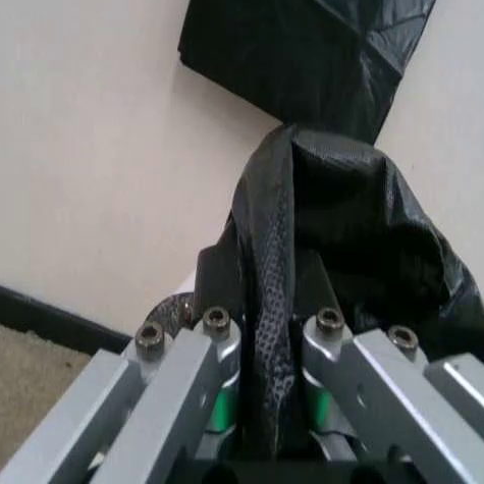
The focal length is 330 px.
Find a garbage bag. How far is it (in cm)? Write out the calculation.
Position in the image: (311, 58)
Opposite edges: (185, 15), (405, 69)
Apparent size = sqrt((405 - 185)^2 + (69 - 15)^2) = 227 px
True size: about 31.3 cm
Depth = focal length * true size / apparent size = 330 * 31.3 / 227 = 45.5 cm
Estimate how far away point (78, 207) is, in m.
0.51
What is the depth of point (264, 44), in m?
0.43
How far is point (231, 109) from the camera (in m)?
0.49
